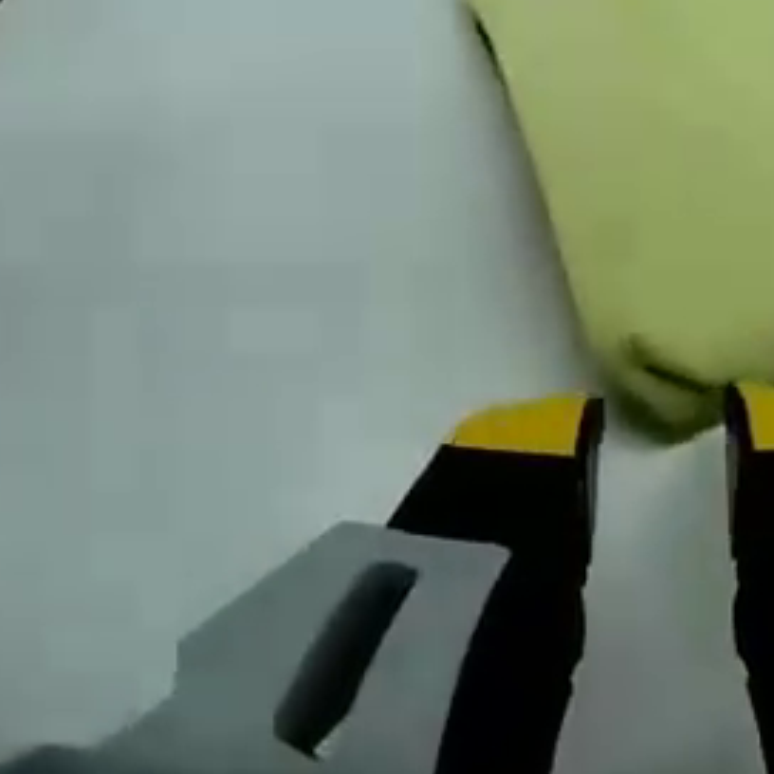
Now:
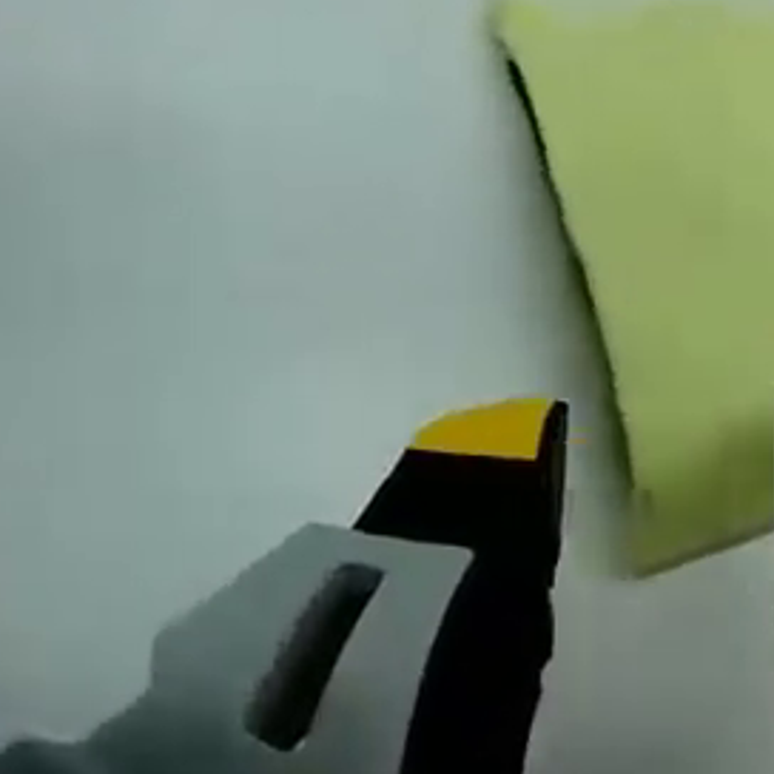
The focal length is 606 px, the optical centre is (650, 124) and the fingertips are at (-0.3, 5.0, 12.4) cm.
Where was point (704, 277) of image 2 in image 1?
[676, 202]
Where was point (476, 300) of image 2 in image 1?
[456, 252]
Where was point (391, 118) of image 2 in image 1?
[368, 98]
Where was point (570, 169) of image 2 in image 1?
[541, 121]
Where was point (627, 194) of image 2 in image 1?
[595, 135]
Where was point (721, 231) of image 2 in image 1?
[690, 158]
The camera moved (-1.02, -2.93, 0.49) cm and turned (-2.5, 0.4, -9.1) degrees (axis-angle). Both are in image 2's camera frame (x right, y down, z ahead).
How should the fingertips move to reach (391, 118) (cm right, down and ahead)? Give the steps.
Same point in image 1: (368, 98)
Lens distortion: large, but it mostly cancels out here
Corrected for the turn = (368, 98) rotated by (2.5, -0.4, 9.1) degrees = (371, 26)
Disparity in y = 26 − 118 = -92 px
Pixels from centre = 26 − 124 = -98 px
Depth = (focal length × move down − pixels from centre × move ahead) / disparity = (606 × (-2.93) − (-98) × 0.49) / (-92) = (-1775.58 − (-48.02)) / (-92) = -1727.56 / (-92) = 18.8 cm
Right of the camera ≈ -8.6 cm
Down from the camera ≈ -0.2 cm
From the fingertips = (right, down, depth) − fingertips = (-8.6, -0.2, 18.8) − (-0.3, 5.0, 12.4) = (-8.3, -5.2, 6.4) cm
Would closing now pinch that exact spot? no
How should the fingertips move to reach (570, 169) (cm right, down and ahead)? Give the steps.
Same point in image 1: (541, 121)
Lens distortion: small
Corrected for the turn = (541, 121) rotated by (2.5, -0.4, 9.1) degrees = (540, 77)
Disparity in y = 77 − 169 = -92 px
Pixels from centre = 77 − 124 = -47 px
Depth = (focal length × move down − pixels from centre × move ahead) / disparity = (606 × (-2.93) − (-47) × 0.49) / (-92) = (-1775.58 − (-23.03)) / (-92) = -1752.55 / (-92) = 19.0 cm
Right of the camera = (x − centre x) × depth / focal length = (570 − 650) × 19.0 / 606 = -2.5 cm
Down from the camera = (y − centre y) × depth / focal length = (169 − 124) × 19.0 / 606 = 1.4 cm
From the fingertips = (right, down, depth) − fingertips = (-2.5, 1.4, 19.0) − (-0.3, 5.0, 12.4) = (-2.2, -3.6, 6.6) cm
Would closing now pinch that exact spot? no
